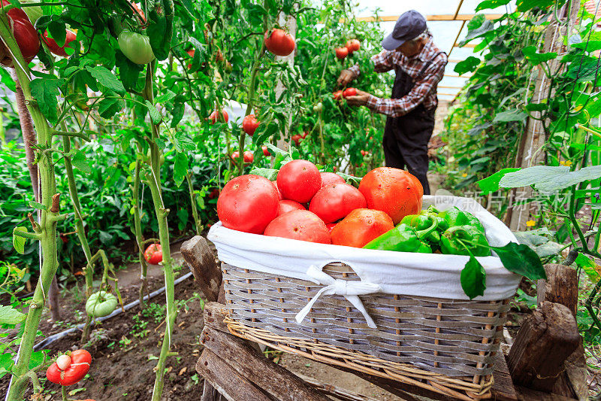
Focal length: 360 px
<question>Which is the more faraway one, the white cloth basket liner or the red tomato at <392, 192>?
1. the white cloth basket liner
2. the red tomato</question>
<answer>2</answer>
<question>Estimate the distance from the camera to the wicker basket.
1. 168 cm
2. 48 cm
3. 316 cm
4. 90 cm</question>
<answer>2</answer>
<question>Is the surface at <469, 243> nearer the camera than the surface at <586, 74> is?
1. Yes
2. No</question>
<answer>1</answer>
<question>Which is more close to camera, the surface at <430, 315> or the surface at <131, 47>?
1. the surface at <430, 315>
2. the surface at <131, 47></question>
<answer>1</answer>
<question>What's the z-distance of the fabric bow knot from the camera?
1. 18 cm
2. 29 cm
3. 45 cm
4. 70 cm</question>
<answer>3</answer>
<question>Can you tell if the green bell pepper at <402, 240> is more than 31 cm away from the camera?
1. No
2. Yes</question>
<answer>2</answer>
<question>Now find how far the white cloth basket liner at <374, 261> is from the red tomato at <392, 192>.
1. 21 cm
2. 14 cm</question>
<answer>1</answer>
